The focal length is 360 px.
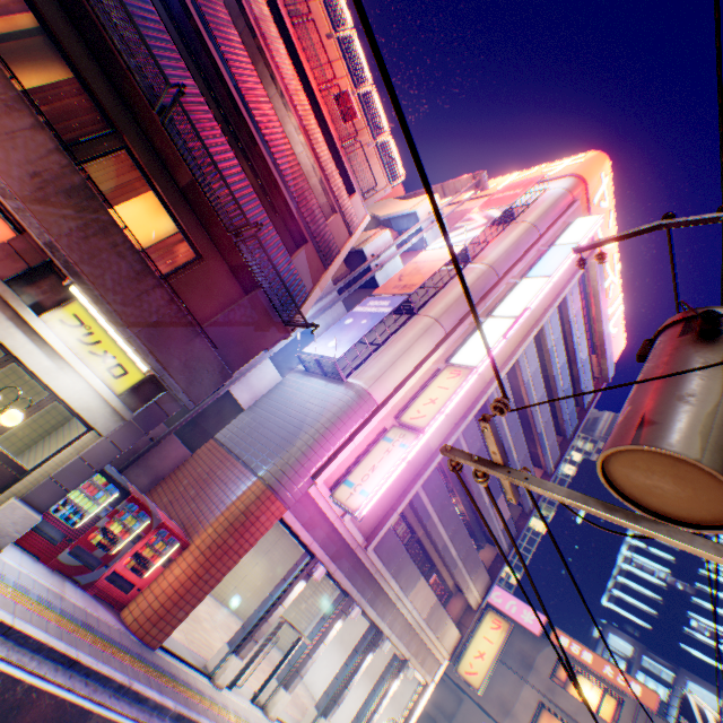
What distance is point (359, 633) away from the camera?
20.7 m

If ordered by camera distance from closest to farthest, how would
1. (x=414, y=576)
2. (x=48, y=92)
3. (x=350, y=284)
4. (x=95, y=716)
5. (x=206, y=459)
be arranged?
(x=95, y=716) → (x=48, y=92) → (x=206, y=459) → (x=414, y=576) → (x=350, y=284)

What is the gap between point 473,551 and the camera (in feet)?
60.4

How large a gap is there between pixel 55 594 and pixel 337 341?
10.5 meters

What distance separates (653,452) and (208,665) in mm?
13613

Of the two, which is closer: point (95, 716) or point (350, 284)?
point (95, 716)

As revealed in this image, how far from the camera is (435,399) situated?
13289 mm

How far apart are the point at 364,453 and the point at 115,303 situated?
877 centimetres

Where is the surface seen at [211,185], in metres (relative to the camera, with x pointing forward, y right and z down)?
(7.41, -3.07, -3.60)

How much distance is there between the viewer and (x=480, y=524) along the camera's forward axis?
20984mm

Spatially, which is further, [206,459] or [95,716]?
[206,459]

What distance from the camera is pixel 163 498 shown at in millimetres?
12375

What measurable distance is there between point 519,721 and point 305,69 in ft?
123

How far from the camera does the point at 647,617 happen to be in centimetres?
4459

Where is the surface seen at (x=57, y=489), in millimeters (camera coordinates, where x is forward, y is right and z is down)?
(7508, -6323, 2663)

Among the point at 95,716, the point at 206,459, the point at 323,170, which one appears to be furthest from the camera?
the point at 323,170

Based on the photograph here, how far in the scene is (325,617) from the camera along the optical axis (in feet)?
44.2

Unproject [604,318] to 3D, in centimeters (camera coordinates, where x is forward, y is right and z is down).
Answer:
(2541, 1711, -306)

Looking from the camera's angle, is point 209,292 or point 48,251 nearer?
point 48,251

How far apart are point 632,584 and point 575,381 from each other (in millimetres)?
41138

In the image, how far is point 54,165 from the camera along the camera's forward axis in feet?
20.4

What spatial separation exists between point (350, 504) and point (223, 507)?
377cm

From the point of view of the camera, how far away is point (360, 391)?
1290 cm
